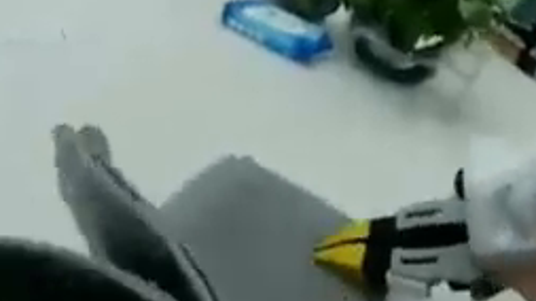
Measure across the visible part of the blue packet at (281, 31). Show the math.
Physical size ≈ 17.9 cm
Endpoints: (225, 4), (325, 52)
Apparent size = √((325 - 225)² + (52 - 4)²) = 111 px
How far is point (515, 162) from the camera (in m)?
0.216
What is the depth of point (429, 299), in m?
0.361
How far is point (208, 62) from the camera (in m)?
0.577
